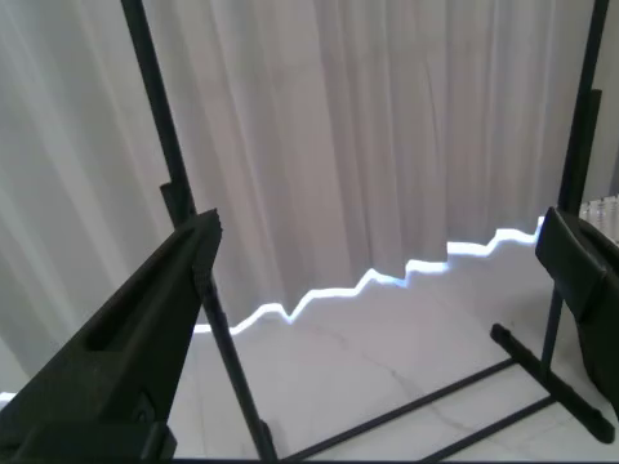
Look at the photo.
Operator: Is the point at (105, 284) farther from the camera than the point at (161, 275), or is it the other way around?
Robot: the point at (105, 284)
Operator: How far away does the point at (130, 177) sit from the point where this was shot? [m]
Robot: 1.3 metres
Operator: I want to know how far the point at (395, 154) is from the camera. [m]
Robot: 1.4 metres
